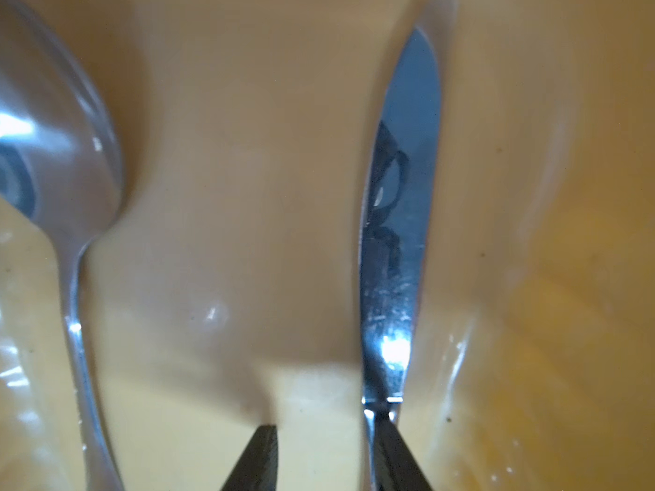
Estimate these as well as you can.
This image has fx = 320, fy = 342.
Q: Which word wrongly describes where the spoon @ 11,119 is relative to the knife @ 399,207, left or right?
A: right
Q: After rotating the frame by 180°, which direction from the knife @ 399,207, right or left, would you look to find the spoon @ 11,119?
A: right
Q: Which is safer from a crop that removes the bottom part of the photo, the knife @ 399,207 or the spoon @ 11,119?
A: the spoon
